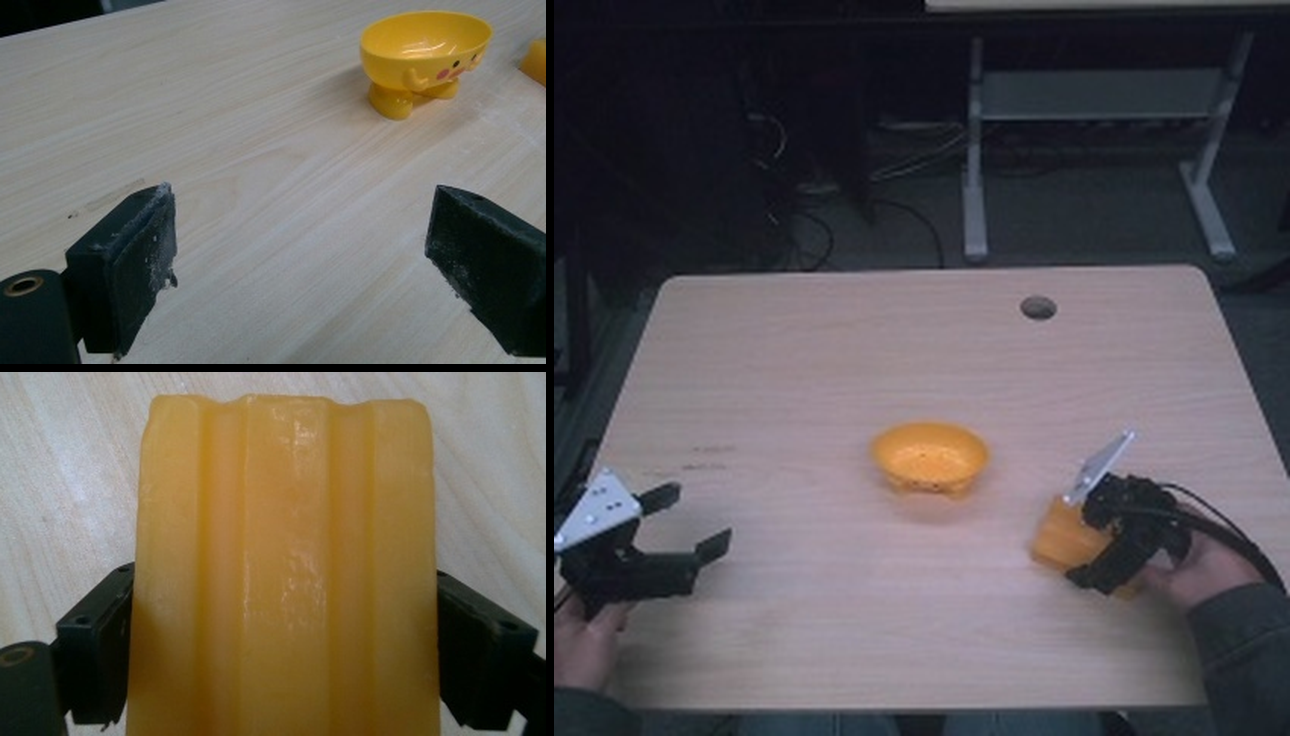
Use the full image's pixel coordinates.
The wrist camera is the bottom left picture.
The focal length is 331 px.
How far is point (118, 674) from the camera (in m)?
0.072
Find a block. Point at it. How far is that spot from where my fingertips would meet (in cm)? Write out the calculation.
Where the fingertips would meet: at (268, 573), depth ≈ 11.2 cm
Block: at (285, 570), depth ≈ 7.4 cm
Forward = object depth − fingertip depth = 7.4 − 11.2 = -3.8 cm
Right of the fingertips ≈ 0.1 cm
Down from the fingertips ≈ -0.3 cm
Total distance = √(forward² + right² + down²) = √((-3.8)² + 0.1² + (-0.3)²) = 3.8 cm
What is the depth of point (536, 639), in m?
0.061
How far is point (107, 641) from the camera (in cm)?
6.6
